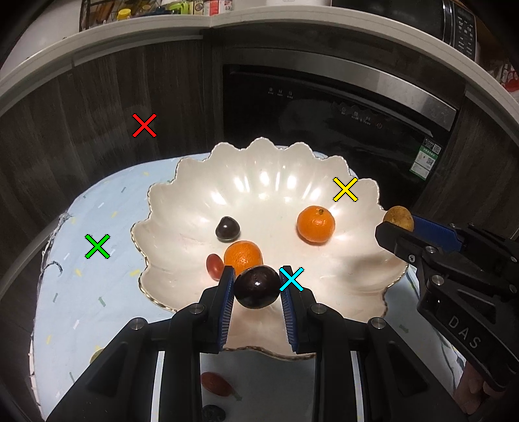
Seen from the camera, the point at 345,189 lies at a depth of 25.0 cm.
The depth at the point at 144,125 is 41.2 cm.
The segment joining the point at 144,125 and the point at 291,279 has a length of 51.9 cm.
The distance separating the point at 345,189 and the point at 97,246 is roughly 36.0 cm.
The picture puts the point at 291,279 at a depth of 9.9 cm.
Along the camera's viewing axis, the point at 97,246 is 21.6 cm out.
